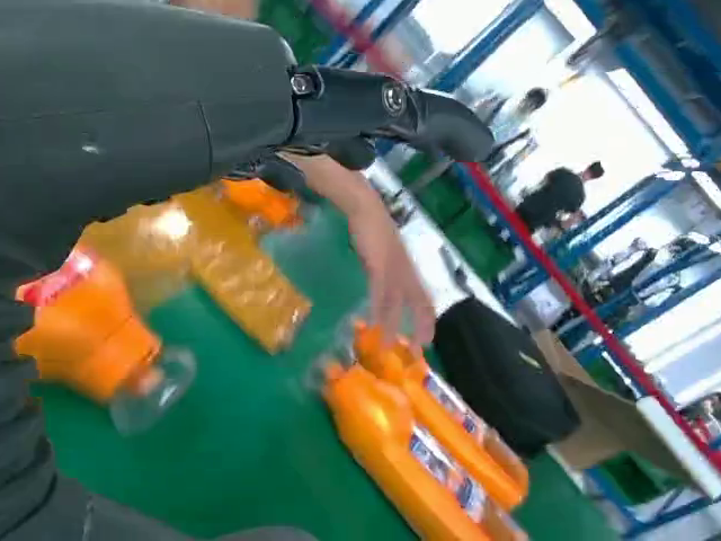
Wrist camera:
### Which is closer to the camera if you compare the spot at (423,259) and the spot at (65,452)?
spot at (65,452)

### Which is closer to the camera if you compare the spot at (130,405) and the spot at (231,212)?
spot at (130,405)

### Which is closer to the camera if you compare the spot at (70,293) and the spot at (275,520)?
spot at (70,293)

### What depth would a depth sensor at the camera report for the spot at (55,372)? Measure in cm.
29.6

